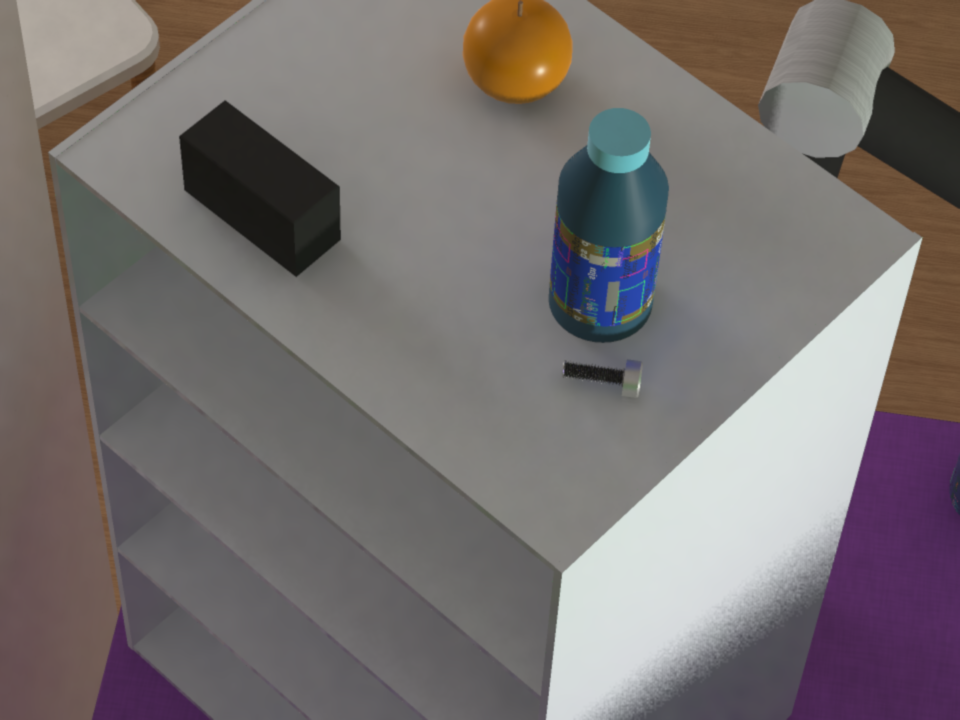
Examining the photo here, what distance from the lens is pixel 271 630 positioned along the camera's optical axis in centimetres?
178.1

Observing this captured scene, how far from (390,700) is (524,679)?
315mm

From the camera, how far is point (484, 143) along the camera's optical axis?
1.482m

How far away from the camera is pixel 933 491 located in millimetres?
2026

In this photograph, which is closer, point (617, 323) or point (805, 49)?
point (617, 323)

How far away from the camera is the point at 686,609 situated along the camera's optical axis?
1.543m

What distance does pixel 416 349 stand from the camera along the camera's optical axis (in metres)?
1.404

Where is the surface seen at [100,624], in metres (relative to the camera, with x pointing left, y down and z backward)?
(0.344, 0.240, -2.466)

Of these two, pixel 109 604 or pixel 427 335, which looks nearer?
pixel 427 335

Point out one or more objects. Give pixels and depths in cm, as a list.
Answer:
- bolt (609,375): 138.4 cm
- bottle (608,231): 133.1 cm

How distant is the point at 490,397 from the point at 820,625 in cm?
64.3

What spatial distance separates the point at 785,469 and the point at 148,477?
40.8 cm

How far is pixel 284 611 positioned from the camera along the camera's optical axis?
5.869ft

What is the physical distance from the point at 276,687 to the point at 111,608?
781 mm

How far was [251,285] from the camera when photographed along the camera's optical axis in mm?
1424

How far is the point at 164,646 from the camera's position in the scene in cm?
192.8

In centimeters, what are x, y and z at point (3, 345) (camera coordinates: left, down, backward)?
(34.0, -1.0, -194.0)

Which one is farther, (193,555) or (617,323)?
(193,555)
